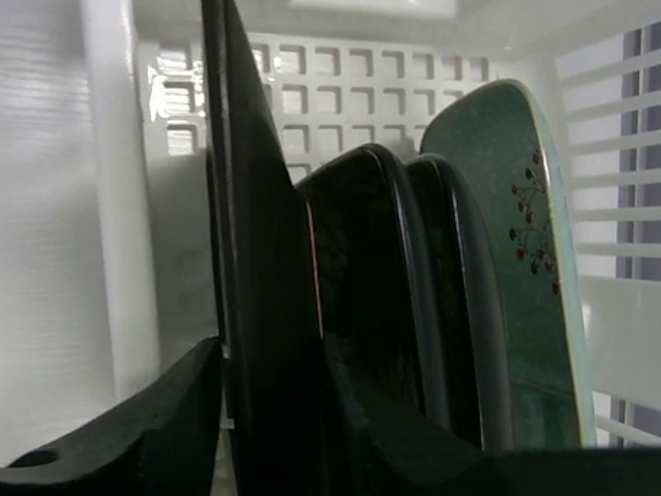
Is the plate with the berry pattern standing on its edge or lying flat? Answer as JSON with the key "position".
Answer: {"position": "standing on its edge"}
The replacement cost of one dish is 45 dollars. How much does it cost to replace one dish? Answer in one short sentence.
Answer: Replacing one dish costs 45 dollars.
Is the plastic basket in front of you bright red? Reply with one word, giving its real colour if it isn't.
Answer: White
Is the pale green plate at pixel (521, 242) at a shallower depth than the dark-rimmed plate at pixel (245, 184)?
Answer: no
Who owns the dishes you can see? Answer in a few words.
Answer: Can't tell from the photo.
